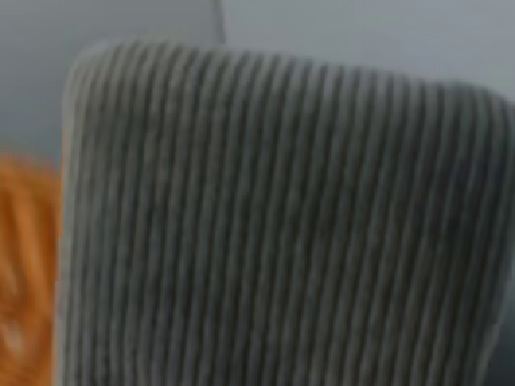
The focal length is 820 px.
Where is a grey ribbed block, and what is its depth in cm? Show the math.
Location: (295, 284)
Endpoints: (59, 286), (501, 306)
Size in pixels = sqrt((501 - 59)^2 + (306 - 286)^2) = 442 px
True size: about 4.8 cm
Depth = focal length * true size / size in pixels = 820 * 4.8 / 442 = 8.9 cm
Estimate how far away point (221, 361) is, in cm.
9.0
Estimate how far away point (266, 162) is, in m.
0.084
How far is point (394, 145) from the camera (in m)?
0.083
